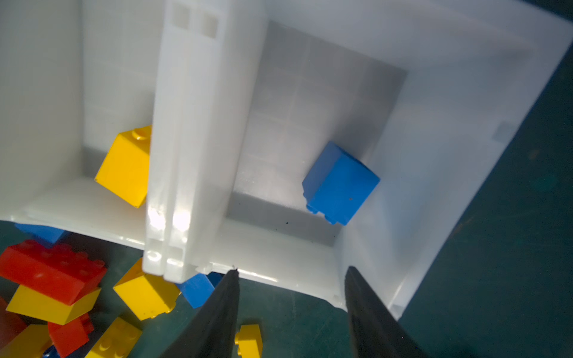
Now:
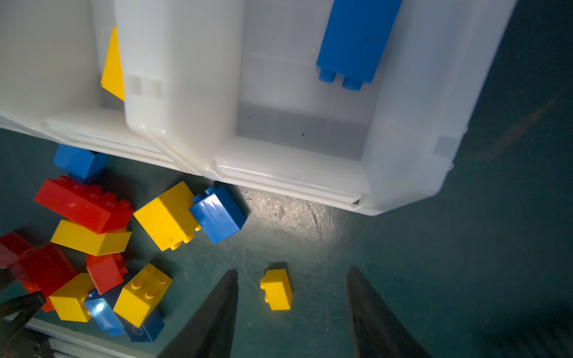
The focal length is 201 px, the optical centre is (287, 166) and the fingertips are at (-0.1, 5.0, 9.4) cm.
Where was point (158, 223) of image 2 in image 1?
[140, 297]
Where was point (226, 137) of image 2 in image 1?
[219, 229]
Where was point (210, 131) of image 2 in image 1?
[209, 238]
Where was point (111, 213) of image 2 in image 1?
[85, 282]
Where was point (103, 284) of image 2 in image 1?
[65, 349]
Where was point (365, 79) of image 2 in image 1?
[341, 222]
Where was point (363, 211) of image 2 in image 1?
[331, 301]
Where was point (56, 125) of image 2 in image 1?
[34, 214]
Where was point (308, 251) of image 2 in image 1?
[280, 310]
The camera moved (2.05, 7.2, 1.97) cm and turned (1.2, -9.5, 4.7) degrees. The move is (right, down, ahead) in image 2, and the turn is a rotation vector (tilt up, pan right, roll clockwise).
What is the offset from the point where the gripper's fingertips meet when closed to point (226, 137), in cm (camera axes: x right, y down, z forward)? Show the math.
Same point in image 1: (219, 229)
Lens distortion: small
With the camera's turn undone = (219, 229) rotated by (-1.2, 9.5, -4.7) degrees = (259, 235)
Disparity in y = 235 - 137 = 98 px
Pixels from centre = 235 - 166 = 69 px
Depth = (focal length * move down - pixels from centre * move ahead) / disparity = (201 * 7.2 - 69 * 1.97) / 98 = (1447.2 - 135.93) / 98 = 1311.27 / 98 = 13.4 cm
Right of the camera = (x - centre x) * depth / focal length = (226 - 287) * 13.4 / 201 = -4.1 cm
Down from the camera = (y - centre y) * depth / focal length = (137 - 166) * 13.4 / 201 = -1.9 cm
From the fingertips = (right, down, depth) - fingertips = (-4.1, -1.9, 13.4) - (-0.1, 5.0, 9.4) = (-4.0, -6.9, 4.0) cm
If I closed now, would that point be between the fingertips? no
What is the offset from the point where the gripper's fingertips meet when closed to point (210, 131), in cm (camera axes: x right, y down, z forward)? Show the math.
Same point in image 1: (209, 238)
Lens distortion: small
With the camera's turn undone = (209, 238) rotated by (-1.2, 9.5, -4.7) degrees = (251, 244)
Disparity in y = 244 - 131 = 113 px
Pixels from centre = 244 - 166 = 78 px
Depth = (focal length * move down - pixels from centre * move ahead) / disparity = (201 * 7.2 - 78 * 1.97) / 113 = (1447.2 - 153.66) / 113 = 1293.54 / 113 = 11.4 cm
Right of the camera = (x - centre x) * depth / focal length = (210 - 287) * 11.4 / 201 = -4.4 cm
Down from the camera = (y - centre y) * depth / focal length = (131 - 166) * 11.4 / 201 = -2.0 cm
From the fingertips = (right, down, depth) - fingertips = (-4.4, -2.0, 11.4) - (-0.1, 5.0, 9.4) = (-4.3, -7.0, 2.0) cm
If I closed now, would that point be between the fingertips? no
